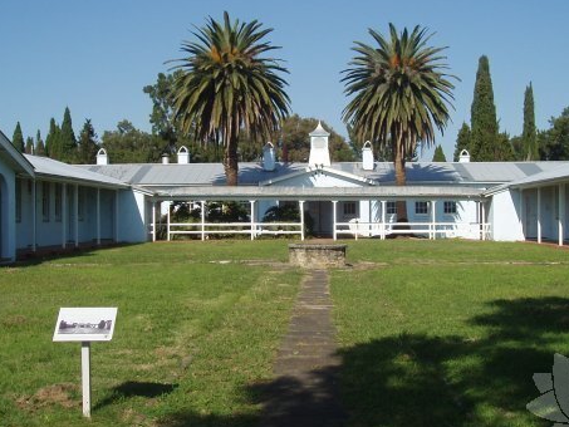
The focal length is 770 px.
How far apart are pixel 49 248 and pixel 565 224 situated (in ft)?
72.7

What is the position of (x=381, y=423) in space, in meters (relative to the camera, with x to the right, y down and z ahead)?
(0.74, 1.62, 5.87)

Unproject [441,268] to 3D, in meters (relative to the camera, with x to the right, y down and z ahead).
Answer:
(4.11, 1.43, 20.02)

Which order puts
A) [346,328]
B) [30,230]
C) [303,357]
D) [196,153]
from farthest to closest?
1. [196,153]
2. [30,230]
3. [346,328]
4. [303,357]

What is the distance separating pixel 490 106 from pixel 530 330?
185ft

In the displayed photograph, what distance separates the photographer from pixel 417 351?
27.8 feet

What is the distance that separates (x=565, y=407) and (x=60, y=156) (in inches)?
2893

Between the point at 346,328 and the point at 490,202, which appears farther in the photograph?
the point at 490,202

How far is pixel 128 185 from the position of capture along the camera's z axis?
39.0 m

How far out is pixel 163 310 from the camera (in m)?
12.1

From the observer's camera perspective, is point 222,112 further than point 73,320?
Yes

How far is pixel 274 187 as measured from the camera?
137ft

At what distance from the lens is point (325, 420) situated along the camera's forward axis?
6.02 meters

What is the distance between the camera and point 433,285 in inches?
598

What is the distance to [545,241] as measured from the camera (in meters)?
35.6

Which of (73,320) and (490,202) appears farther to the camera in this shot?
(490,202)

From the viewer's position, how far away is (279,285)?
16012 mm

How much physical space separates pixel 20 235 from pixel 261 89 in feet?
59.0

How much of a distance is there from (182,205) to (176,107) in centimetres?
555

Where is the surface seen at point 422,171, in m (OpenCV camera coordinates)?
(9.37, -2.85, 52.06)

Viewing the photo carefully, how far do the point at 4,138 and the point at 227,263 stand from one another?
7415mm

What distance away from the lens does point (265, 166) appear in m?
51.2

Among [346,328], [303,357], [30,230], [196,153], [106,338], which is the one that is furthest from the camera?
[196,153]
